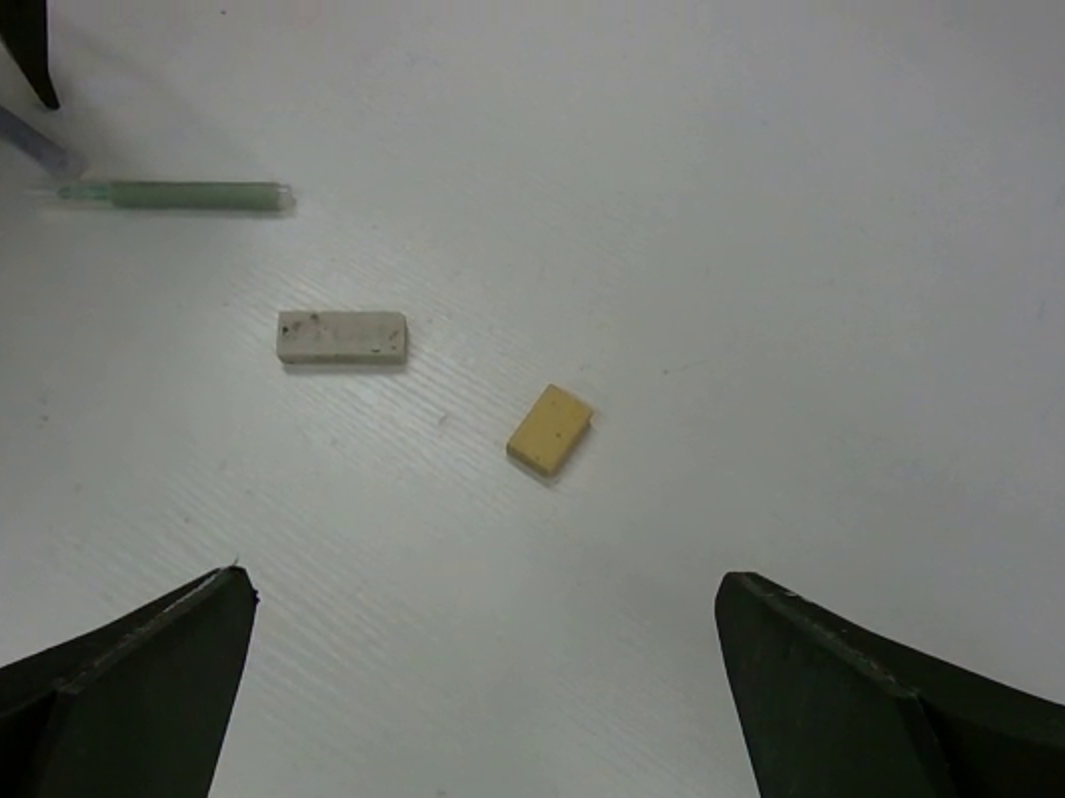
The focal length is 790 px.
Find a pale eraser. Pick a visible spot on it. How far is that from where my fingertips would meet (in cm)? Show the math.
Where the fingertips would meet: pixel (479, 587), depth ≈ 14.9 cm
Pale eraser: pixel (311, 335), depth ≈ 33.0 cm
Forward = object depth - fingertip depth = 33.0 - 14.9 = 18.1 cm
Right of the fingertips ≈ -7.0 cm
Down from the fingertips ≈ -8.0 cm
Distance = √(forward² + right² + down²) = √(18.1² + (-7.0)² + (-8.0)²) = 21.0 cm
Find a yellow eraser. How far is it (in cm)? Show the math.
Location: (555, 425)
Edge pixels: (526, 465), (575, 397)
Span in the image = √((575 - 526)² + (465 - 397)²) = 84 px
Real span ≈ 3.5 cm
Depth = focal length × real span / span in the image = 790 × 3.5 / 84 = 32.9 cm
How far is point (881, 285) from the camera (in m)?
0.351
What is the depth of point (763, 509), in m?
0.322
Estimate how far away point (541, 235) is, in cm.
35.6
